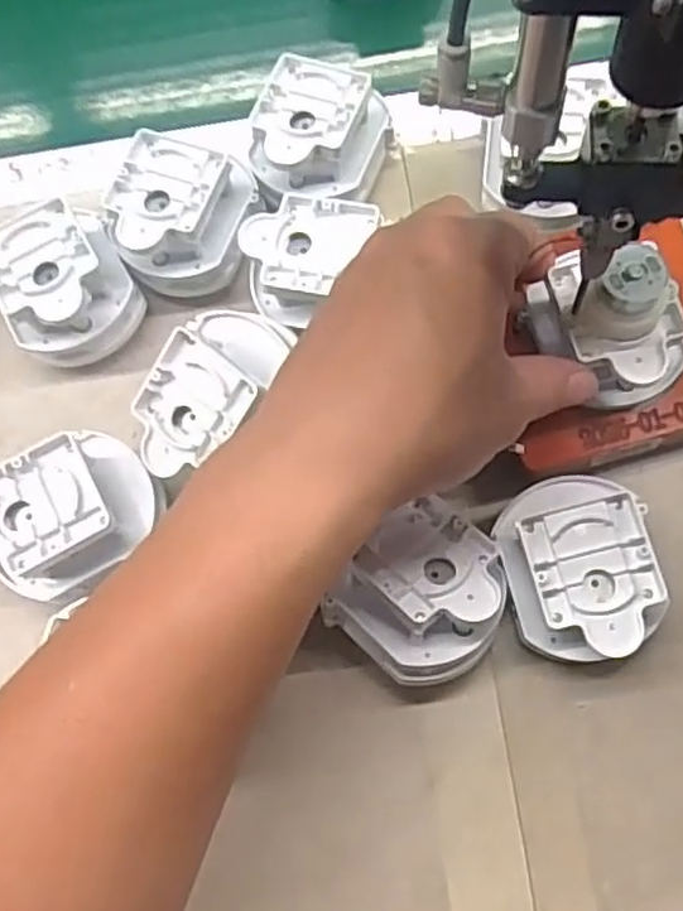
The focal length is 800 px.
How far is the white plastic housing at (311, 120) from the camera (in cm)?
36.4
